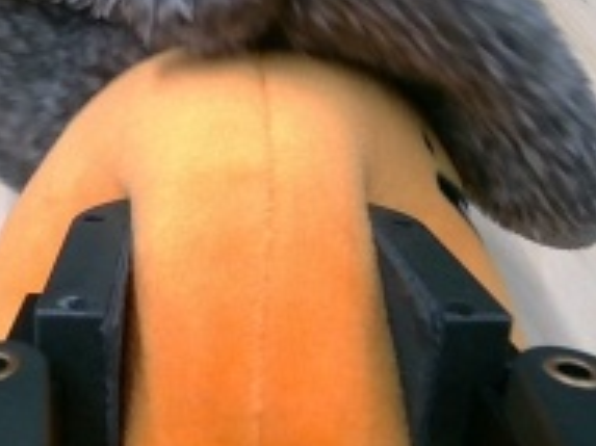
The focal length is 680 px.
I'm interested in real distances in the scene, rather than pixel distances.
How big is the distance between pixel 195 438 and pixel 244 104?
0.04 m

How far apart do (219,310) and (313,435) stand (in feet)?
0.06

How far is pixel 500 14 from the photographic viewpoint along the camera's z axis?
0.370ft

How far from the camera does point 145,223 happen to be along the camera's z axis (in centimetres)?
8.4

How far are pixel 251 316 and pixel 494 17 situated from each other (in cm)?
6.9

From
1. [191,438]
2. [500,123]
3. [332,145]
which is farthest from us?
[500,123]

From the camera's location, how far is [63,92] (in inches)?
5.76

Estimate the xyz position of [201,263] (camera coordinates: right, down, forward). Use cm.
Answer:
(-1.2, 0.5, 8.0)

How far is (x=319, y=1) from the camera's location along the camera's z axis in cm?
11.6

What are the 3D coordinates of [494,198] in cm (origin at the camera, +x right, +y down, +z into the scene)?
(3.7, -0.5, 13.9)

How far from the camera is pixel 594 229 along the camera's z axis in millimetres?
146

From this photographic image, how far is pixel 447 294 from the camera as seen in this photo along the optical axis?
79mm

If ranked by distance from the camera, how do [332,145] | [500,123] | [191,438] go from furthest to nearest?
[500,123]
[332,145]
[191,438]

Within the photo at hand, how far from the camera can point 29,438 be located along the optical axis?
2.11 inches

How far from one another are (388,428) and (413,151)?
0.172ft

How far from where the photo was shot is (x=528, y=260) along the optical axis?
24.4 cm

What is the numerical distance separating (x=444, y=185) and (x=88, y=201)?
0.06 m

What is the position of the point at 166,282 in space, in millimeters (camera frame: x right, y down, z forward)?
(-15, 7, 79)

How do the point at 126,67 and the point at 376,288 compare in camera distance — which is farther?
the point at 126,67

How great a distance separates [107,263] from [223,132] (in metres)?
0.03

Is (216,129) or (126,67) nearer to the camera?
(216,129)

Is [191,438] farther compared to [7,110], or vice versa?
[7,110]

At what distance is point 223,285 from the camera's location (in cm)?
7.9
